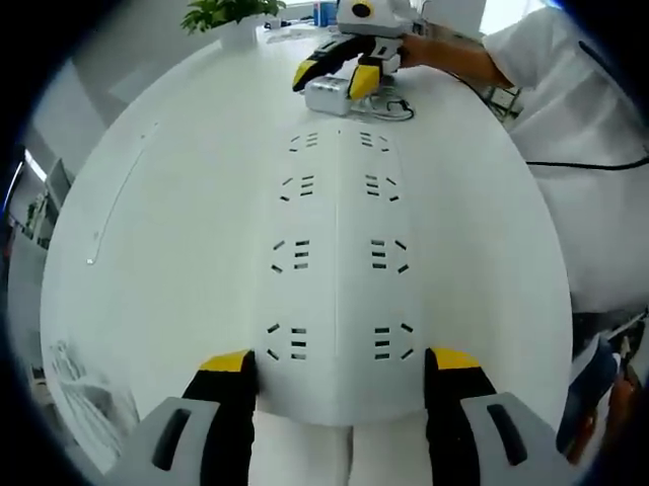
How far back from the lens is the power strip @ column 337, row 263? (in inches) 3.9 inches.
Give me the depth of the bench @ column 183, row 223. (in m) 0.155 metres.
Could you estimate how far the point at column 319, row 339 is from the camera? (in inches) 3.5 inches.
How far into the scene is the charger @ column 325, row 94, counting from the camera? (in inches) 6.7 inches.
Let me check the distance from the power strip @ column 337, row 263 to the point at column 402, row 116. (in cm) 19.4 centimetres.
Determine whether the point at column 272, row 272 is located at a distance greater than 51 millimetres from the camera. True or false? True.
